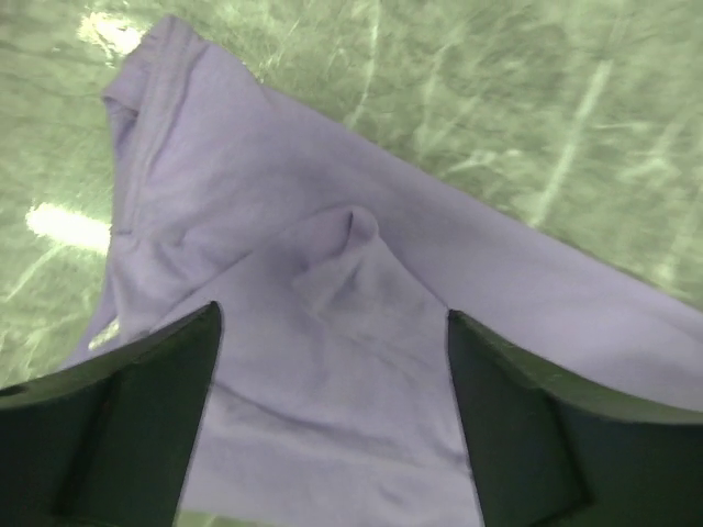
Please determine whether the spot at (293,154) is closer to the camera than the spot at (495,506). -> no
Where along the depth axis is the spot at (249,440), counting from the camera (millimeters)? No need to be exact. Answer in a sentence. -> The spot at (249,440) has a depth from the camera of 252 mm.
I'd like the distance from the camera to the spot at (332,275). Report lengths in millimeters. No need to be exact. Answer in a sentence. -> The image puts the spot at (332,275) at a depth of 234 mm.
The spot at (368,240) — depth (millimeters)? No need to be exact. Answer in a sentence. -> The camera sees the spot at (368,240) at a depth of 229 mm.
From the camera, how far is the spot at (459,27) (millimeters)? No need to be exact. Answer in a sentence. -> The z-distance from the camera to the spot at (459,27) is 208 mm.
